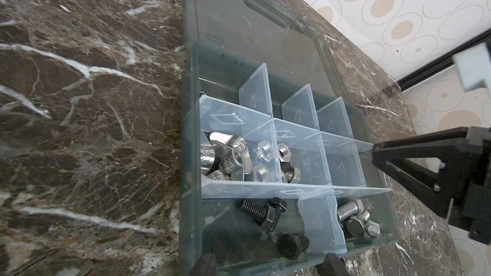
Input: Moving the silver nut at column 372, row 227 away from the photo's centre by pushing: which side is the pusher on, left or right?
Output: Left.
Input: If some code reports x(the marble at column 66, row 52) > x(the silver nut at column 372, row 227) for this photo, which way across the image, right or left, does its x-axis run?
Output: Left.
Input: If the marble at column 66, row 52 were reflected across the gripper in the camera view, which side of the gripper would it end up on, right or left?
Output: Right.
